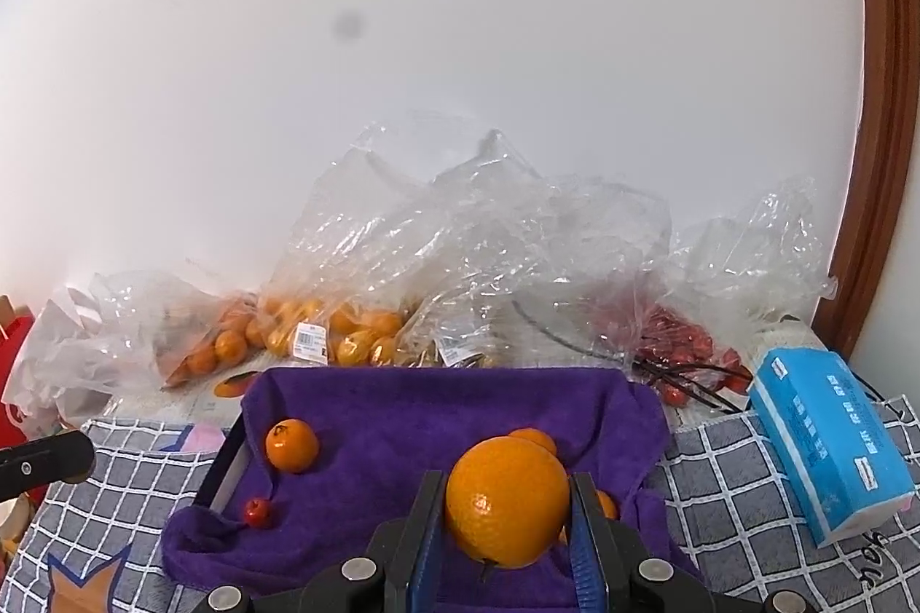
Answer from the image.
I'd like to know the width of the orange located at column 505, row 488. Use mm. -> I'd put it at 30 millimeters.
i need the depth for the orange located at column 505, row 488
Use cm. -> Depth: 9.9 centimeters.
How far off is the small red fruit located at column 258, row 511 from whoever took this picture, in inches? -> About 11.0 inches.
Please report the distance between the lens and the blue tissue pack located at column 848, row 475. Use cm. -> The camera is 23.0 centimeters from the blue tissue pack located at column 848, row 475.
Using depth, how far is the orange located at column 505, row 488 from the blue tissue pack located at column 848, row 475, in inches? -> My estimate is 10.5 inches.
